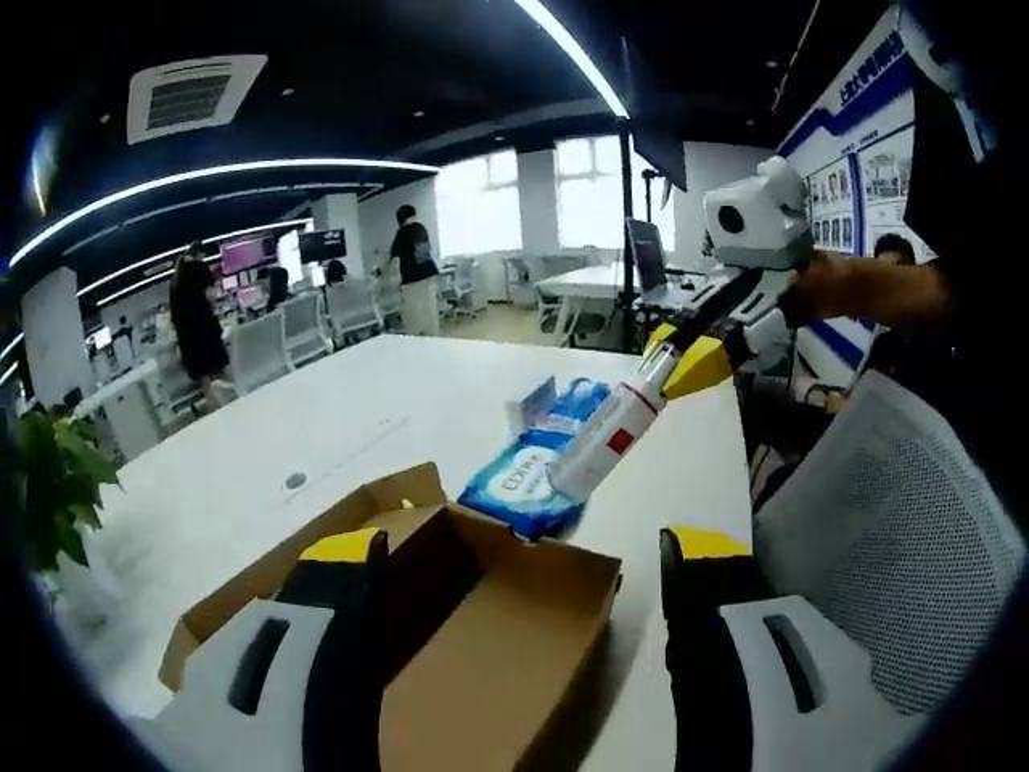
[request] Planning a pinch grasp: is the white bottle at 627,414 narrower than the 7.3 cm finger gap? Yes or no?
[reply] yes
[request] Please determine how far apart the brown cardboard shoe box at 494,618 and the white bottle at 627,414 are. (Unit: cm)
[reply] 21.1 cm
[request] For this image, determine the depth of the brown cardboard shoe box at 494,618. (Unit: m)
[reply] 0.243 m
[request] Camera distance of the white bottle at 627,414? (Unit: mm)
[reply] 201 mm
